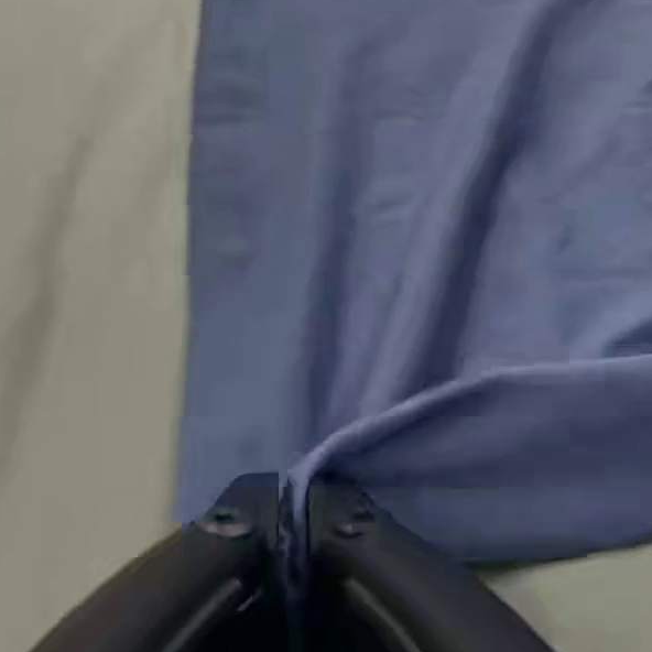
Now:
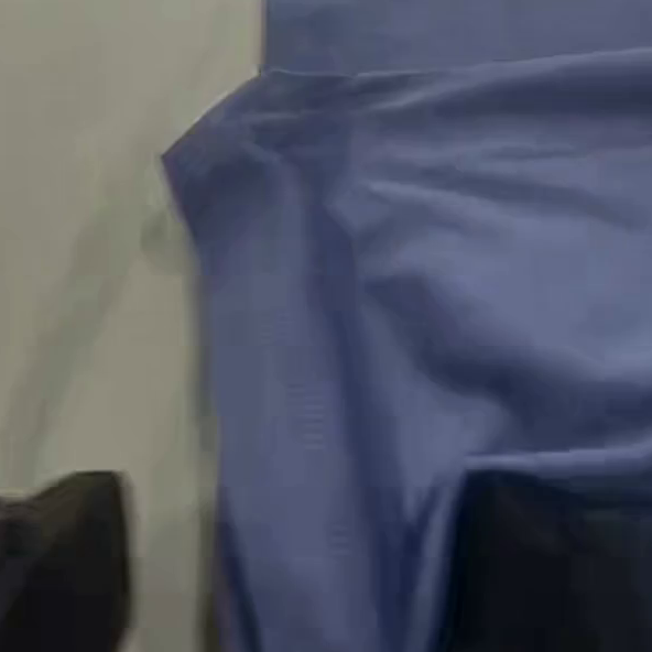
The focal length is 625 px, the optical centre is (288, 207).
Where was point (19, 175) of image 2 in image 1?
[31, 87]
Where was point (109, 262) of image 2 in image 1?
[90, 120]
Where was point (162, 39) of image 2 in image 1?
[118, 19]
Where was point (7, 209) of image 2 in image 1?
[25, 103]
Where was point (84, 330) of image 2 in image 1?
[76, 148]
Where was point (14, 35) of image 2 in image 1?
[18, 19]
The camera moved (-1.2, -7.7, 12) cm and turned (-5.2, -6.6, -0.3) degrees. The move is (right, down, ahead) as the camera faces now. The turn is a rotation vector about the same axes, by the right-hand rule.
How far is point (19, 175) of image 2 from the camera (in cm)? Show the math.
In image 1: (31, 87)
Lens distortion: too large to triangulate
Depth by eye ≈ 17.7 cm
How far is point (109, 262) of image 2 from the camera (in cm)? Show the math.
In image 1: (90, 120)
Lens distortion: too large to triangulate
Depth by eye ≈ 15.1 cm
